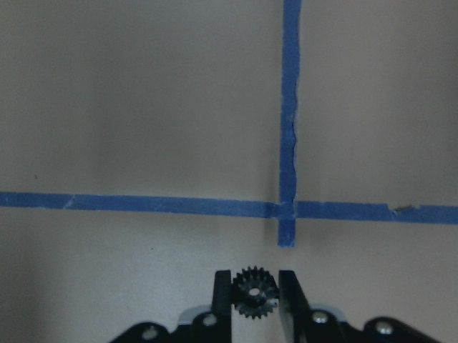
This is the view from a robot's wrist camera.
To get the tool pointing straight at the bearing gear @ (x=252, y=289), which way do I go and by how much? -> left 0.1 in and up 0.1 in
